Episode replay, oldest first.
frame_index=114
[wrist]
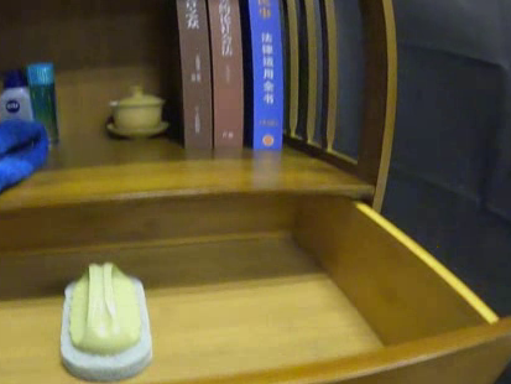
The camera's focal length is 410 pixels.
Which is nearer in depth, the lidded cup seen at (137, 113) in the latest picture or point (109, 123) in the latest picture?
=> The lidded cup seen at (137, 113) in the latest picture
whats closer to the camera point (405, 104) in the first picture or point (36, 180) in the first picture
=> Point (36, 180) in the first picture
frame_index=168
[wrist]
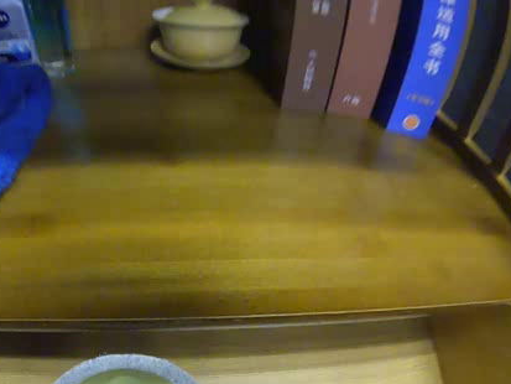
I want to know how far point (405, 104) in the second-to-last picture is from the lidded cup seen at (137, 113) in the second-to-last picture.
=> 0.700 m
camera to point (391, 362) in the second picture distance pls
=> 0.282 m
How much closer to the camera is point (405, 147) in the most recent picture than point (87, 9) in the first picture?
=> 0.244 m
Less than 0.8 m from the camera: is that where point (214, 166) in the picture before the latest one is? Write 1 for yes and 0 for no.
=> 1
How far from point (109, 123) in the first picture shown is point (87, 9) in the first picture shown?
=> 0.227 m
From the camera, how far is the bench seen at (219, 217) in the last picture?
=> 0.207 m
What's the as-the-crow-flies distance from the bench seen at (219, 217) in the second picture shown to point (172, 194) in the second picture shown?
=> 0.030 m
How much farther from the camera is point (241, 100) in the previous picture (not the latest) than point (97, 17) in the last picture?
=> 0.148 m
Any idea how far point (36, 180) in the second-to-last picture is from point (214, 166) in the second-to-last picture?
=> 0.181 m
